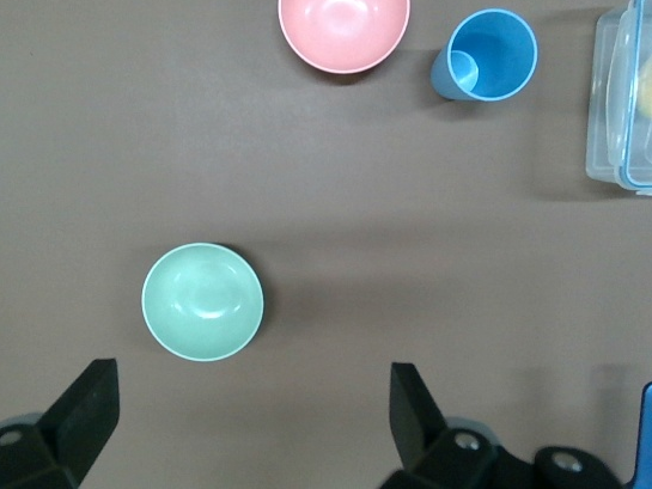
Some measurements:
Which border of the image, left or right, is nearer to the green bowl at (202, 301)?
left
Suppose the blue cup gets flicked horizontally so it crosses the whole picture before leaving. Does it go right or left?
left
